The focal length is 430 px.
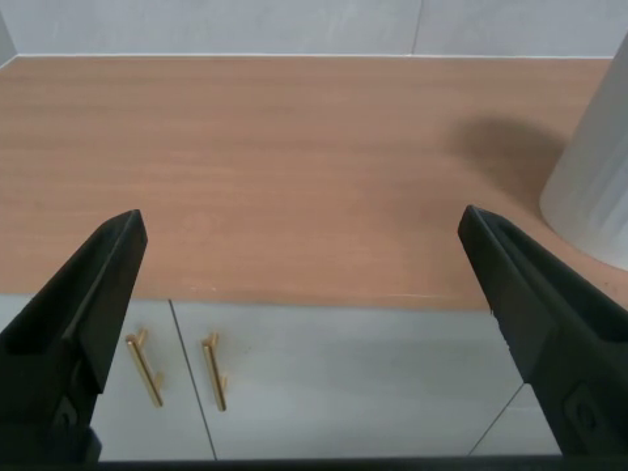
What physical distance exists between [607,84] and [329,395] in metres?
0.44

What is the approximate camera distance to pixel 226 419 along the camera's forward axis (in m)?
0.60

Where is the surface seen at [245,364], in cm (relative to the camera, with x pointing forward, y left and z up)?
(48.1, 7.9, -14.8)

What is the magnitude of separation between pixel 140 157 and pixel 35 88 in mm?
336

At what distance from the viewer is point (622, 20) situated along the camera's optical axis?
2.736 ft

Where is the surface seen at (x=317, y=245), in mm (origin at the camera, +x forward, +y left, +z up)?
(434, -2, -10)

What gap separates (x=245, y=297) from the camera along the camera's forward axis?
0.38 meters

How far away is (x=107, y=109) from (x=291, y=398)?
1.692 feet

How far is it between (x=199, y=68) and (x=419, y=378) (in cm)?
65.2

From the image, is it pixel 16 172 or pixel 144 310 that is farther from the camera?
pixel 16 172

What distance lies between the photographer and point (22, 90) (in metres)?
0.69

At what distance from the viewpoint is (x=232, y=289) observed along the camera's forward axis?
381mm

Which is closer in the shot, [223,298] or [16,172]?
[223,298]

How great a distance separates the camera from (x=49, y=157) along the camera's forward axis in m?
0.53

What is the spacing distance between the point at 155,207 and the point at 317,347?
235 mm

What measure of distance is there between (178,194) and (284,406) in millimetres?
314

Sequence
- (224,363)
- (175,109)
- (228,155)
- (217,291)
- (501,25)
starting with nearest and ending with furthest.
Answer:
(217,291) → (224,363) → (228,155) → (175,109) → (501,25)

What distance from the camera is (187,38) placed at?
81.2 centimetres

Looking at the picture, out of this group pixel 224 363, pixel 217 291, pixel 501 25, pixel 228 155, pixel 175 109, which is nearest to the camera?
pixel 217 291

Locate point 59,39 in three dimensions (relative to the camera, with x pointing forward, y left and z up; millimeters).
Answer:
(800, 505, 389)

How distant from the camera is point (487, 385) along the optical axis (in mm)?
532

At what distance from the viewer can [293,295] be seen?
384mm

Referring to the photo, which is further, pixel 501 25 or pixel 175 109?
pixel 501 25
